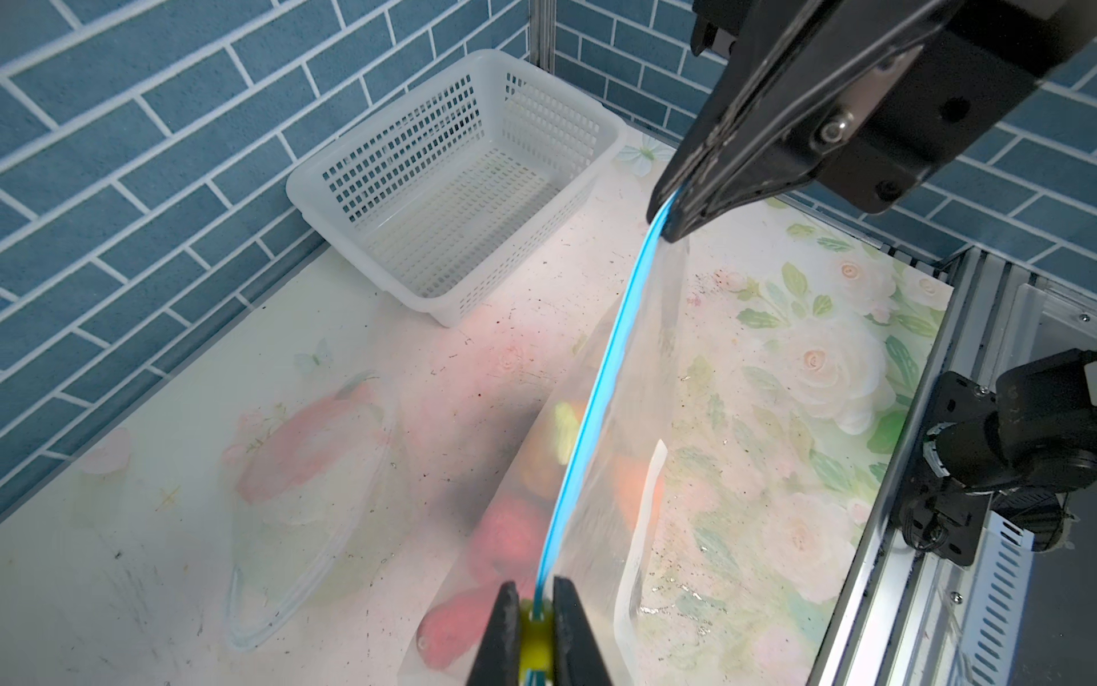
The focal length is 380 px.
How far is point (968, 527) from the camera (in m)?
0.380
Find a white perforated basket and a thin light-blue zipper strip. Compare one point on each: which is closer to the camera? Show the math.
White perforated basket: pixel (440, 191), depth ≈ 57.1 cm
Thin light-blue zipper strip: pixel (634, 294), depth ≈ 10.6 cm
Comparison: 10.6 < 57.1
Answer: thin light-blue zipper strip
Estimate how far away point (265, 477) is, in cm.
41.5
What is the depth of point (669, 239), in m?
0.111
